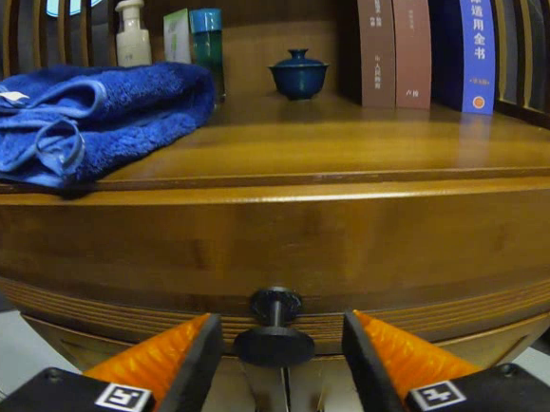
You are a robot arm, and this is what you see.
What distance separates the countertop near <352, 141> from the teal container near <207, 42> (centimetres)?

25.2 centimetres.

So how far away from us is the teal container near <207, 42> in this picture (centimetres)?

30.6 centimetres.

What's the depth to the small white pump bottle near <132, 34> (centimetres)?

29.7 centimetres.

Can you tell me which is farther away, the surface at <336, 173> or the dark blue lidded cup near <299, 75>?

The dark blue lidded cup near <299, 75>.

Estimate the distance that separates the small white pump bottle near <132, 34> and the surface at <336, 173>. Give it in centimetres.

34.6 centimetres.

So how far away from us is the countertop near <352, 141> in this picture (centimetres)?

17.2 centimetres.

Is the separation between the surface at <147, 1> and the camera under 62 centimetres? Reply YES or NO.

YES.

